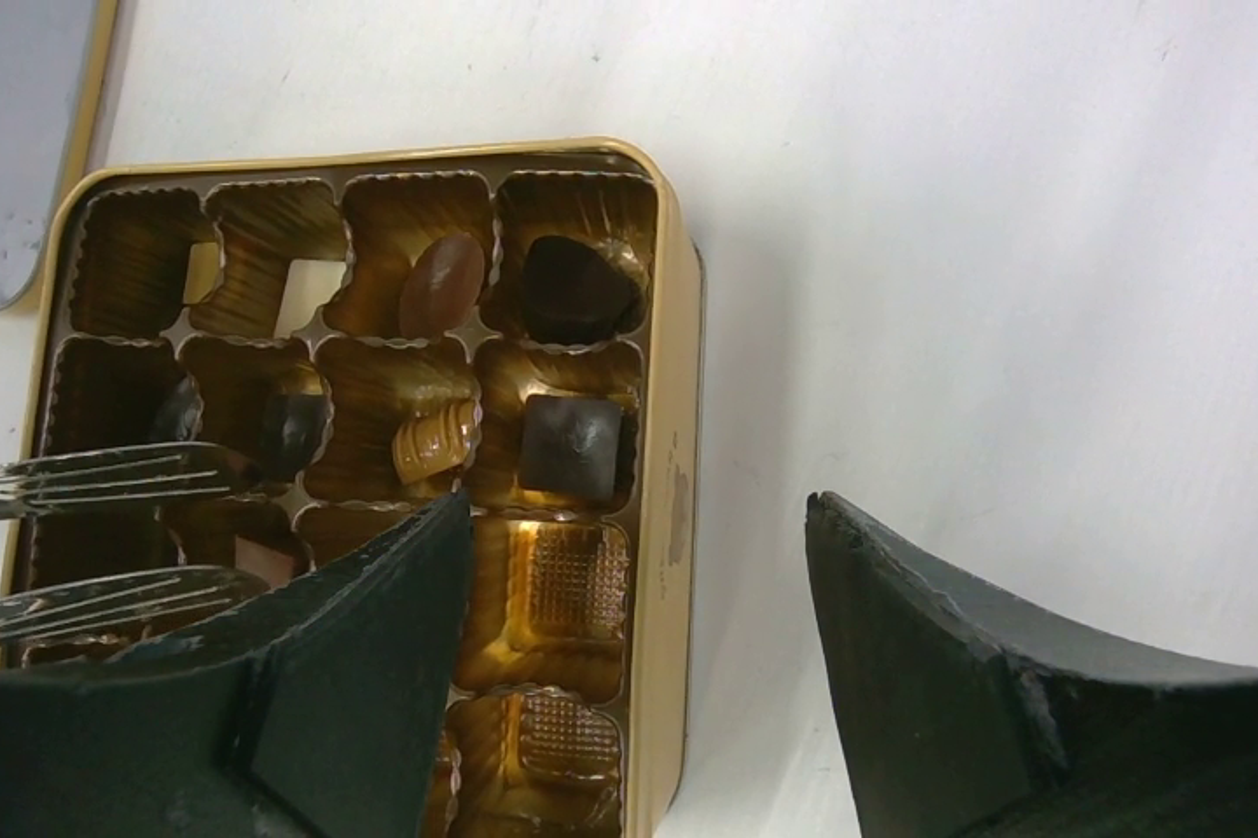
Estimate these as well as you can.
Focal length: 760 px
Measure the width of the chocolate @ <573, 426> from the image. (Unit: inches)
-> 1.0 inches.
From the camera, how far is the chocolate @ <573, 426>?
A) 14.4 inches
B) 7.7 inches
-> B
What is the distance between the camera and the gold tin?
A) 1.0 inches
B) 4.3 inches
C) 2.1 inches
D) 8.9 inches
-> D
